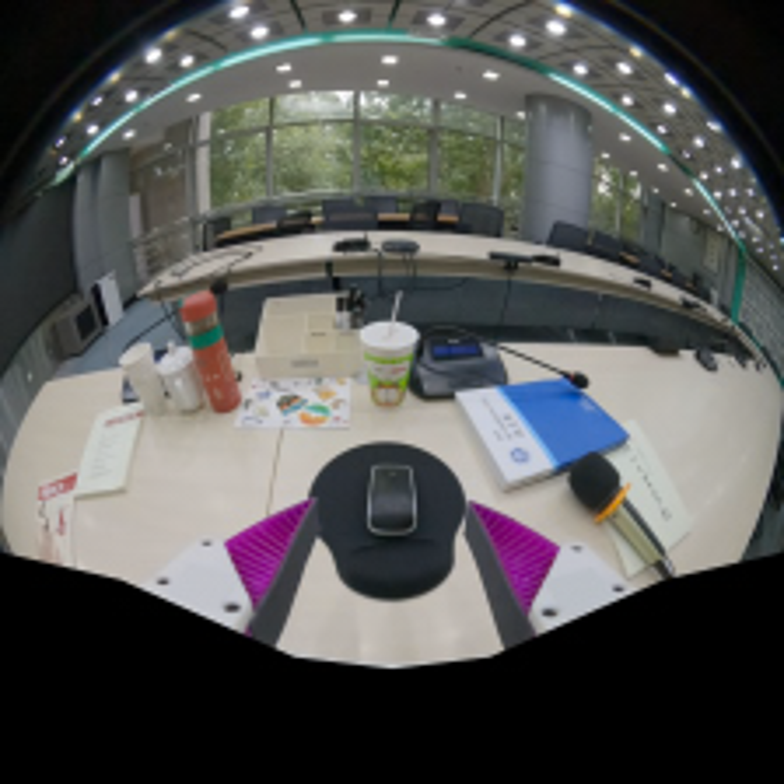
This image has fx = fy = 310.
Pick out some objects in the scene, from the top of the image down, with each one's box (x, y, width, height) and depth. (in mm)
1. red thermos bottle: [178, 290, 64, 123]; 449 mm
2. beige desk organizer: [256, 294, 104, 84]; 610 mm
3. white paper cup: [360, 322, 60, 84]; 449 mm
4. white paper cup: [119, 343, 49, 73]; 422 mm
5. blue and white book: [455, 378, 175, 112]; 460 mm
6. colorful sticker sheet: [234, 378, 116, 52]; 546 mm
7. black mouse pad: [312, 441, 154, 157]; 304 mm
8. black conference microphone: [570, 452, 106, 126]; 332 mm

